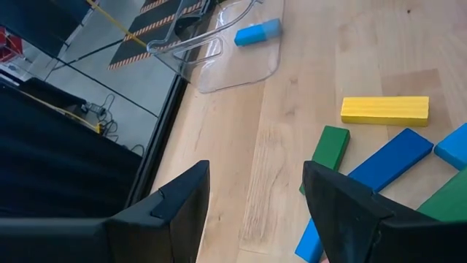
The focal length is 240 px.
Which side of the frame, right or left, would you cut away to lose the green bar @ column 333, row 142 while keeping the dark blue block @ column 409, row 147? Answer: left
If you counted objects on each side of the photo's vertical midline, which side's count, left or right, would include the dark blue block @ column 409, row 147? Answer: right
